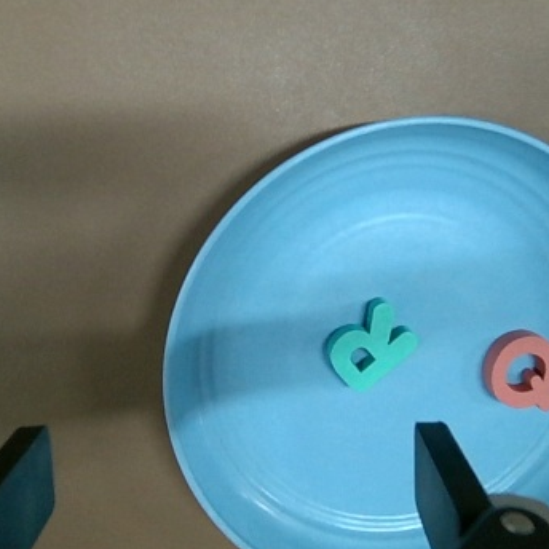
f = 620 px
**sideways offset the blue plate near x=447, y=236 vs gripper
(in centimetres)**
Right: 8.2 cm.

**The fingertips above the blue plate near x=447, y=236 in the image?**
No.

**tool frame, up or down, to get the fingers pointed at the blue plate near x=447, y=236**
Up.

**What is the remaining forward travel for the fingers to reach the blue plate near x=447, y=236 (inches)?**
3.6 in.

